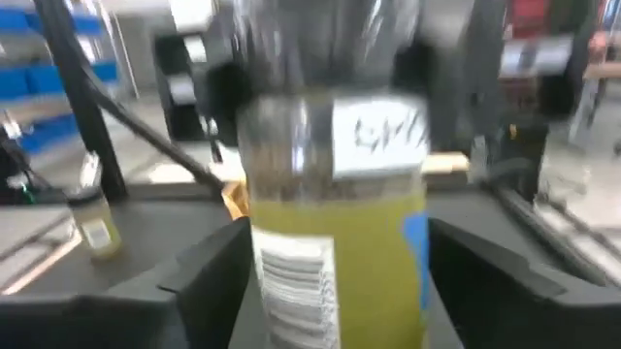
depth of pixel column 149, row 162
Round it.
~10 feet.
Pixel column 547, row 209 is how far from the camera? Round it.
~7 feet.
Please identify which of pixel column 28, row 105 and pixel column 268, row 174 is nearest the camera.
Pixel column 268, row 174.
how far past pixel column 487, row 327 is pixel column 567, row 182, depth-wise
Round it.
~8 feet.
